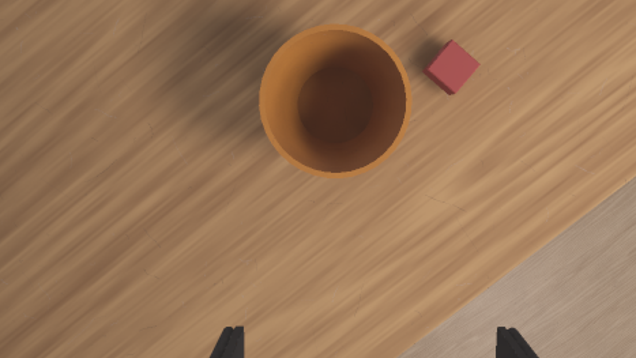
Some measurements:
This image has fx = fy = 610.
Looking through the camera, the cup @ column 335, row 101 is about 0.408 m away.
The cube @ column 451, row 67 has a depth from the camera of 0.384 m.
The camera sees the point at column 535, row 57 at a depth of 0.406 m.
